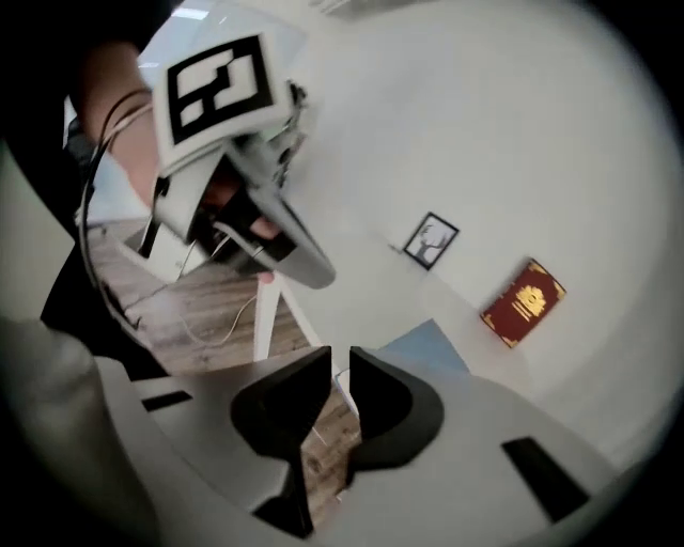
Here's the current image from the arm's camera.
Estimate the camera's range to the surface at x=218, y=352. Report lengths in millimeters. approximately 608 mm
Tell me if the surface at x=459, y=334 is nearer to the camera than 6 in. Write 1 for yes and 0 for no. 0
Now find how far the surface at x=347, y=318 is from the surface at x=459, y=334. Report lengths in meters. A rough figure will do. approximately 0.29 m
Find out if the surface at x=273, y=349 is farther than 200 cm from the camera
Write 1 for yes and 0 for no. 0
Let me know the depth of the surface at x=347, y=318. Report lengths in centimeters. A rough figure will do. approximately 24 cm
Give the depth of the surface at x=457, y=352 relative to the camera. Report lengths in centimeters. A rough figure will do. approximately 27 cm
